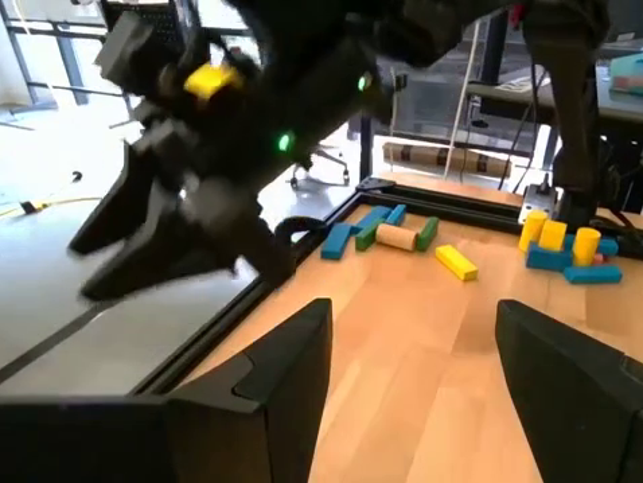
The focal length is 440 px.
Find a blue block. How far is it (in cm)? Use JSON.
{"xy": [595, 275], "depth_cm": 58.7}
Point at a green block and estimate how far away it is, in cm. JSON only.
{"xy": [431, 229], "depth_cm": 67.7}
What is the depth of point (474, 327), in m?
0.511
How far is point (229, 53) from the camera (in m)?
0.217
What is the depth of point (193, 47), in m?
0.198
